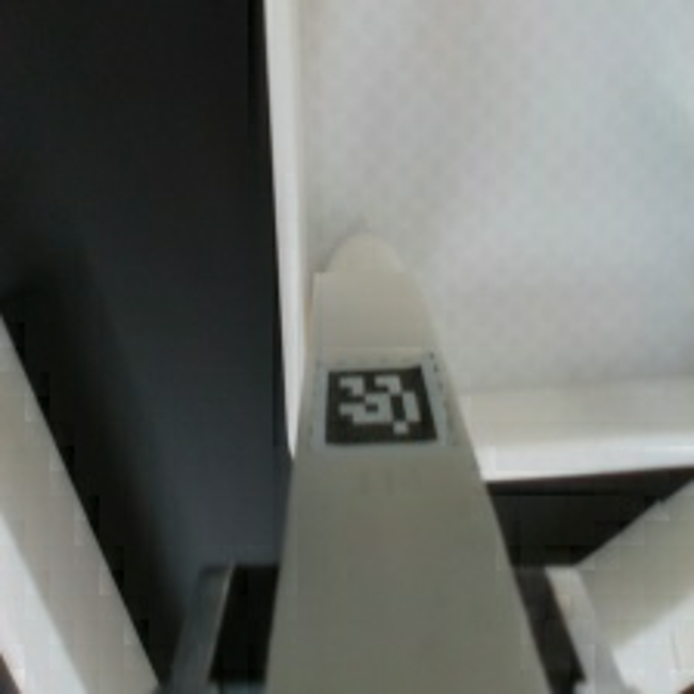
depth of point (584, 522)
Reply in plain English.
About 19.4 cm from the camera.
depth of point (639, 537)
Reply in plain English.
About 18.7 cm from the camera.
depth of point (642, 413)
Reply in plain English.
About 18.0 cm from the camera.
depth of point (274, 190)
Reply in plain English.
About 16.8 cm from the camera.
